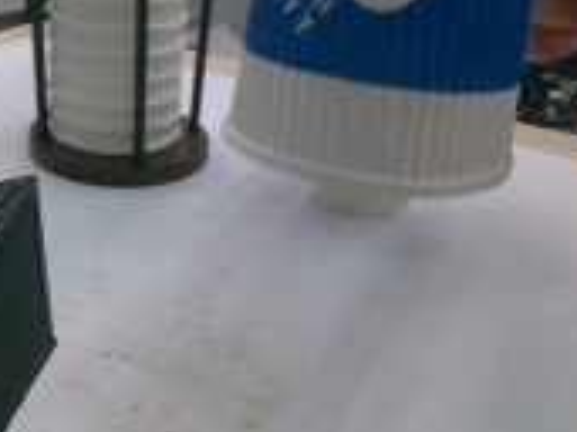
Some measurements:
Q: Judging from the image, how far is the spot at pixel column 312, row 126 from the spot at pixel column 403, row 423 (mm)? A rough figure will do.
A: 143
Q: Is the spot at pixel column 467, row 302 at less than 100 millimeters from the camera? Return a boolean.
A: False
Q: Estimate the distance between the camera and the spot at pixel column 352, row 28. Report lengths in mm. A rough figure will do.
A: 156
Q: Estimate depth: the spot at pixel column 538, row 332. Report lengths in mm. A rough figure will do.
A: 328
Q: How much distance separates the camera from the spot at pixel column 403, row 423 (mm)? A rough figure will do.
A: 265
